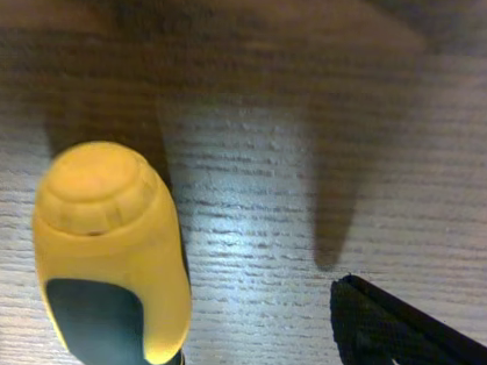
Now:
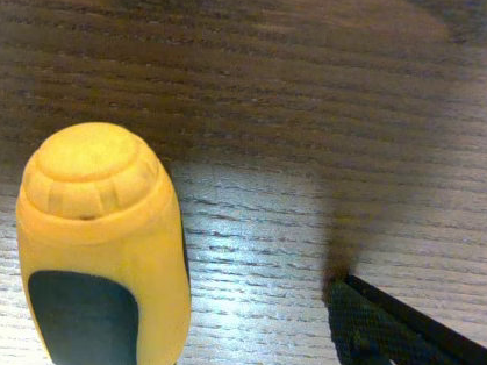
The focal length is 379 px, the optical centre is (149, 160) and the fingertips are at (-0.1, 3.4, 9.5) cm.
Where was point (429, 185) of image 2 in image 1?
[412, 182]
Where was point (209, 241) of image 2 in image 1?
[208, 237]
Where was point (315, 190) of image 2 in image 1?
[306, 189]
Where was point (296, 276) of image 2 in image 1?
[291, 266]
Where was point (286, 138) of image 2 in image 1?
[276, 144]
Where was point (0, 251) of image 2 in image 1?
[17, 252]
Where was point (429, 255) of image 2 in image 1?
[415, 244]
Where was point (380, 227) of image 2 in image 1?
[368, 220]
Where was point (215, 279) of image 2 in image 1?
[215, 271]
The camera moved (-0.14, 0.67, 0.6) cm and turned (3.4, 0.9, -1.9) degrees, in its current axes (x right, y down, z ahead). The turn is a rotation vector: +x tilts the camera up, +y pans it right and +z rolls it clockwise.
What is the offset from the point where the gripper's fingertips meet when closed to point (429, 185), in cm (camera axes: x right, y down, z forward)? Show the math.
Match in image 1: (412, 182)
Lens distortion: small
With the camera's turn undone = (412, 182) rotated by (-3.4, -0.9, 1.9) degrees = (404, 213)
Disparity in y = 213 - 185 = 28 px
Pixels from centre = 213 - 160 = 53 px
Depth = (focal length * move down - pixels from centre * move ahead) / disparity = (379 * 0.67 - 53 * 0.6) / 28 = (253.93 - 31.8) / 28 = 222.13 / 28 = 7.9 cm
Right of the camera = (x - centre x) * depth / focal length = (429 - 149) * 7.9 / 379 = 5.8 cm
Down from the camera = (y - centre y) * depth / focal length = (185 - 160) * 7.9 / 379 = 0.5 cm
Offset = (right, down, depth) - fingertips = (5.8, 0.5, 7.9) - (-0.1, 3.4, 9.5) = (5.9, -2.9, -1.6) cm
Is that point where the fingertips would close? no
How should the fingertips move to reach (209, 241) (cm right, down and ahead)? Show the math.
Match in image 1: (208, 237)
Lens distortion: small
With the camera's turn undone = (208, 237) rotated by (-3.4, -0.9, 1.9) degrees = (200, 262)
Disparity in y = 262 - 241 = 21 px
Pixels from centre = 262 - 160 = 102 px
Depth = (focal length * move down - pixels from centre * move ahead) / disparity = (379 * 0.67 - 102 * 0.6) / 21 = (253.93 - 61.2) / 21 = 192.73 / 21 = 9.2 cm
Right of the camera = (x - centre x) * depth / focal length = (209 - 149) * 9.2 / 379 = 1.5 cm
Down from the camera = (y - centre y) * depth / focal length = (241 - 160) * 9.2 / 379 = 2.0 cm
Offset = (right, down, depth) - fingertips = (1.5, 2.0, 9.2) - (-0.1, 3.4, 9.5) = (1.6, -1.4, -0.3) cm
Is that point where the fingertips would close? maybe
